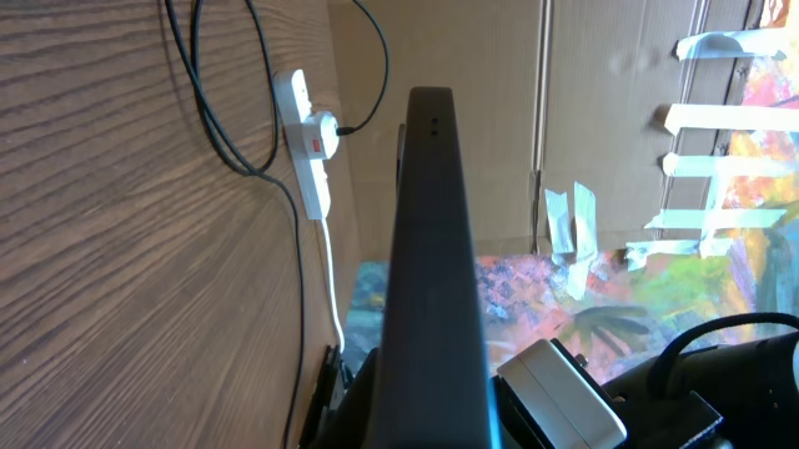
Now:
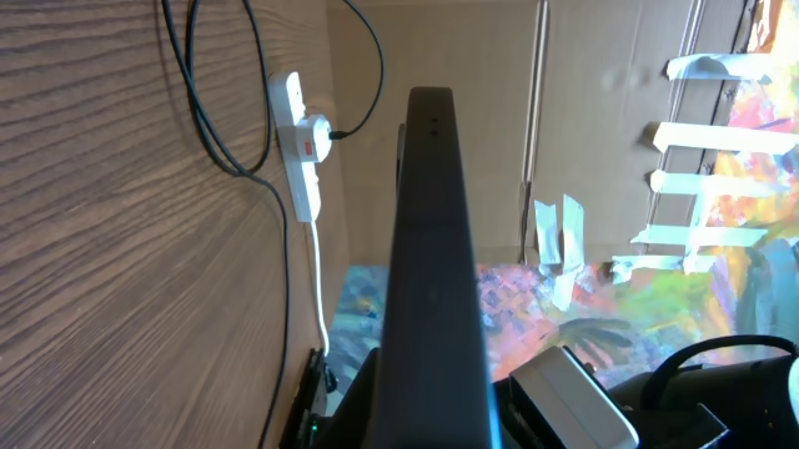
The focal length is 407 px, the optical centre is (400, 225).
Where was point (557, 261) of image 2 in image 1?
[570, 250]
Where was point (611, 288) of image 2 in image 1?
[625, 275]
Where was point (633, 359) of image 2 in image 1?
[651, 346]
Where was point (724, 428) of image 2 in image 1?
moved
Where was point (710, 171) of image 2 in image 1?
[725, 152]
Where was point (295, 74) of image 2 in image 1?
[299, 71]
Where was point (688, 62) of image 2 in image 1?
[698, 41]
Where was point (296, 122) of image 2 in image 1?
[303, 120]
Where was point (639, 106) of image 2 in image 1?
[649, 89]
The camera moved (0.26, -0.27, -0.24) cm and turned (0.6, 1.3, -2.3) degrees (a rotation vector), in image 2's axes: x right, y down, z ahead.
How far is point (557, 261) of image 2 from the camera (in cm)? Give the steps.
Same point in image 1: (570, 250)
Lens distortion: small
Corrected for the turn = (570, 250) rotated by (-0.6, -1.3, 2.3) degrees = (558, 261)
Disparity in x = 558 - 557 = 1 px, too small to triangulate
Depth ≈ 107.8 cm
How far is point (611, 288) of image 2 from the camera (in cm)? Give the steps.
Same point in image 1: (625, 275)
Lens distortion: small
Corrected for the turn = (625, 275) rotated by (-0.6, -1.3, 2.3) degrees = (611, 287)
Disparity in y = 287 - 288 = -1 px, too small to triangulate
Depth ≈ 112.7 cm
